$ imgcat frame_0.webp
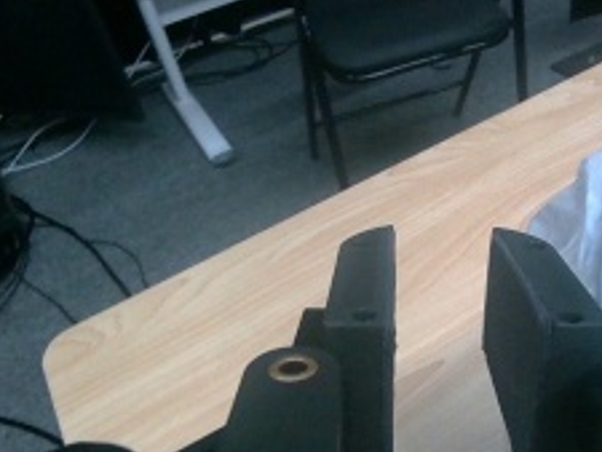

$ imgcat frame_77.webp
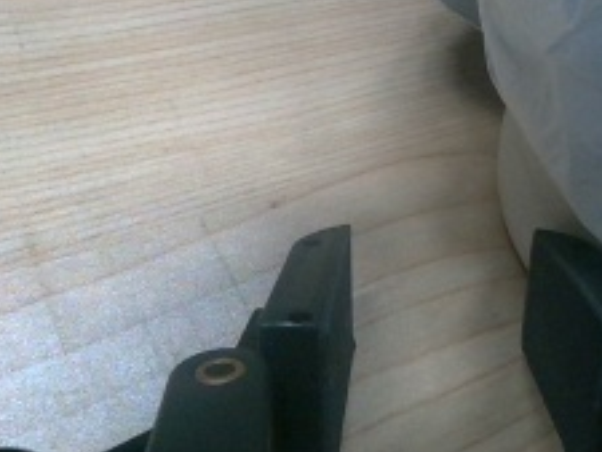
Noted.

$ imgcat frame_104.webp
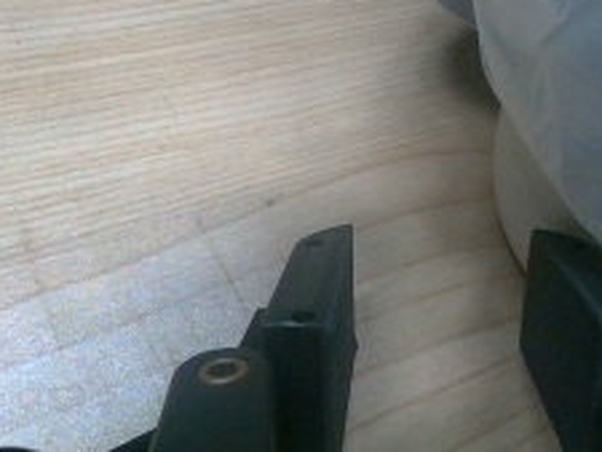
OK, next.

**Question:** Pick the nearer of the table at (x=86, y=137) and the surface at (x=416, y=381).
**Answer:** The surface at (x=416, y=381), by the look of it.

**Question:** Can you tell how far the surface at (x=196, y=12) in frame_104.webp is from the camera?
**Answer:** About 0.154 metres.

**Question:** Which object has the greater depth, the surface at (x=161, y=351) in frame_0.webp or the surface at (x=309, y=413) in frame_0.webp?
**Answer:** Looks like the surface at (x=161, y=351) in frame_0.webp.

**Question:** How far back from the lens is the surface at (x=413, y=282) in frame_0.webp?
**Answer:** About 0.434 metres.

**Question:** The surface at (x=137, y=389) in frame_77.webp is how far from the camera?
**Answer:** That's 0.104 metres.

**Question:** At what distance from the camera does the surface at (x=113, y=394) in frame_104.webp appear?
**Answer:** Its depth is about 0.103 metres.

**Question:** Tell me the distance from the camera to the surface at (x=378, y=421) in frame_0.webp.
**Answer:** The depth is 0.079 metres.

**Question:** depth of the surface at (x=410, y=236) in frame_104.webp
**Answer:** Looks like 0.124 metres.

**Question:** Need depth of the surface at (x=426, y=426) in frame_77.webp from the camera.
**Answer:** About 0.102 metres from the camera.

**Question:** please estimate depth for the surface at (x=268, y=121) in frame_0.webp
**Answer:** It's 1.786 metres away.

